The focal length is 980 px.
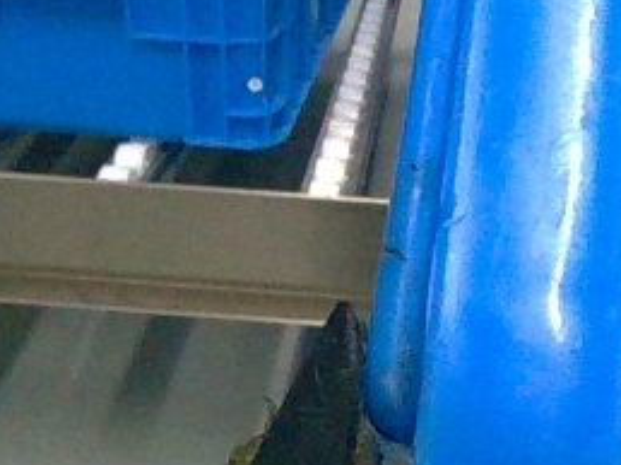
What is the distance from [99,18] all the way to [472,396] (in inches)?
26.93

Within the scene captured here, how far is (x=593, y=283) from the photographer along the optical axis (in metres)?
0.07

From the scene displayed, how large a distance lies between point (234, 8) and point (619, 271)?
63.8 cm

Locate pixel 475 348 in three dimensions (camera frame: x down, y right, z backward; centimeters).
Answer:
(0.9, 1.2, -7.3)

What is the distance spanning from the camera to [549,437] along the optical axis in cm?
7.0

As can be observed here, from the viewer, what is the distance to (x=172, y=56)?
0.72 meters

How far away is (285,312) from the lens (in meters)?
0.69

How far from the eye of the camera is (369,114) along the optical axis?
32.62 inches

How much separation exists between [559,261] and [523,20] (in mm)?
22

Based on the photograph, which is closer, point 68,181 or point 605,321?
point 605,321

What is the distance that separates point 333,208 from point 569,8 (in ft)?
1.91

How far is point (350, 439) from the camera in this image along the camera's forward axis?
8.3 centimetres

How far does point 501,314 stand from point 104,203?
63.5 centimetres

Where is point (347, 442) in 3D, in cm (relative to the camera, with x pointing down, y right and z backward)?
(1.7, 0.3, -8.2)

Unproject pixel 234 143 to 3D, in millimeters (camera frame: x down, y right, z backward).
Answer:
(-69, -57, -753)

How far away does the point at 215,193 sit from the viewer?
2.199 ft

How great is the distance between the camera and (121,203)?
0.69 meters

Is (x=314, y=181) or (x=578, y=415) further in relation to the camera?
(x=314, y=181)

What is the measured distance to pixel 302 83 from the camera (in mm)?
822
